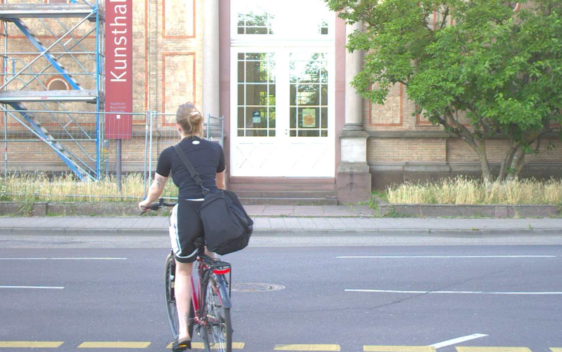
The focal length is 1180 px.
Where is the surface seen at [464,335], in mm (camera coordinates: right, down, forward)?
(1487, 1284, 9556)

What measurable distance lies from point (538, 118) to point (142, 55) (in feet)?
33.8

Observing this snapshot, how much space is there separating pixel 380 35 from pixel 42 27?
8890mm

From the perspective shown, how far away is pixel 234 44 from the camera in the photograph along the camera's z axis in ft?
97.1

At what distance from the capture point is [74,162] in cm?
2977

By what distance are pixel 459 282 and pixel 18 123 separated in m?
18.6

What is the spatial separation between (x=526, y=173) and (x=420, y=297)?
15.2 m

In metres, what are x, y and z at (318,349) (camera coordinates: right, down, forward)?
(0.28, 1.29, 8.89)

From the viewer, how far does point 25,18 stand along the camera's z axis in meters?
28.6

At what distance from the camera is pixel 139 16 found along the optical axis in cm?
2627

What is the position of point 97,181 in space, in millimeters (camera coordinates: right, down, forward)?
(-4074, 110, 26221)

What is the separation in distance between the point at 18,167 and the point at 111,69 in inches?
147

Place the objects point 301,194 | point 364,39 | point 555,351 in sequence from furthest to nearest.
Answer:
point 301,194
point 364,39
point 555,351

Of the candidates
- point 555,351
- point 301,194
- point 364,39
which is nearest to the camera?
point 555,351

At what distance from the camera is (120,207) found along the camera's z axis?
25.4 meters

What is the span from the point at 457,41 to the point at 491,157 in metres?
3.51

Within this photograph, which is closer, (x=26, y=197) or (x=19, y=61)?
(x=26, y=197)

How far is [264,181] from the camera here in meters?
29.7

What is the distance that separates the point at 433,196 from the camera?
84.6ft

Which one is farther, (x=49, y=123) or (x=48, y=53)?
(x=49, y=123)

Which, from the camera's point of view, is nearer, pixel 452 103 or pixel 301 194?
pixel 452 103

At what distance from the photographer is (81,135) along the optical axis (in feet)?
97.3

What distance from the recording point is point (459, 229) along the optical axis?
23045 mm
